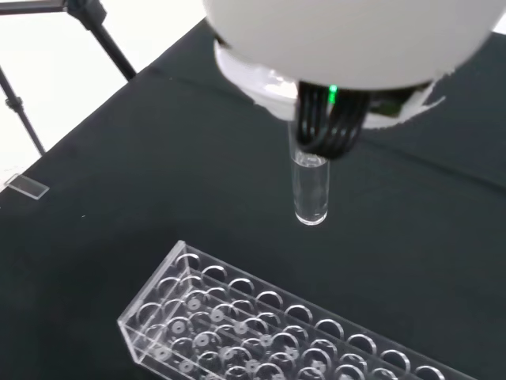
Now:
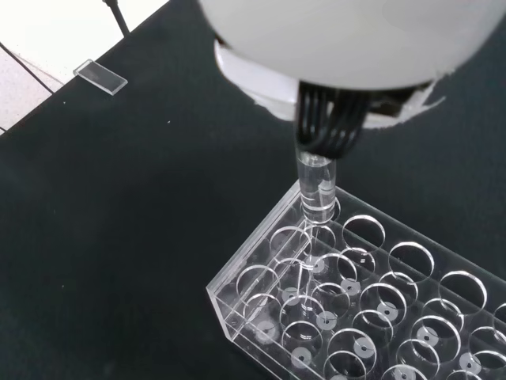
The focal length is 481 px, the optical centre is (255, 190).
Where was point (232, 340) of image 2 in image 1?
[139, 361]
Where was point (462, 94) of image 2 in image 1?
[287, 182]
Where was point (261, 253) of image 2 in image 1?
[153, 295]
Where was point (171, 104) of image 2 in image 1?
[85, 203]
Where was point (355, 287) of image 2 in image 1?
[220, 316]
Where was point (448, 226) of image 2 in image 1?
[279, 269]
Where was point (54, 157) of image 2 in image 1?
out of view
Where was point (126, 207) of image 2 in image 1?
[55, 281]
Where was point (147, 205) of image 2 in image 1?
[71, 278]
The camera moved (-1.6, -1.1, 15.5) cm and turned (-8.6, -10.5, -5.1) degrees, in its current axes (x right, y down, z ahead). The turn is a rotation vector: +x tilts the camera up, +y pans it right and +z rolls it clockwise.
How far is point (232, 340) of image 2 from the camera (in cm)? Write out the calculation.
In image 1: (139, 361)
Lens distortion: small
With the camera's turn undone = (139, 361) rotated by (8.6, 10.5, 5.1) degrees = (221, 273)
Shift in y = 273 - 340 = -67 px
Pixels from centre = 273 - 190 = 83 px
Depth = (focal length · move down - pixels from centre · move ahead) / shift = (481 · (-1.1) - 83 · 15.5) / (-67) = (-529.1 - 1286.5) / (-67) = -1815.6 / (-67) = 27.1 cm
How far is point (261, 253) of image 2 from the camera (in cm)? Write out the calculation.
In image 1: (153, 295)
Lens distortion: small
With the camera's turn undone = (153, 295) rotated by (8.6, 10.5, 5.1) degrees = (238, 214)
Shift in y = 214 - 253 = -39 px
Pixels from centre = 214 - 190 = 24 px
Depth = (focal length · move down - pixels from centre · move ahead) / shift = (481 · (-1.1) - 24 · 15.5) / (-39) = (-529.1 - 372) / (-39) = -901.1 / (-39) = 23.1 cm
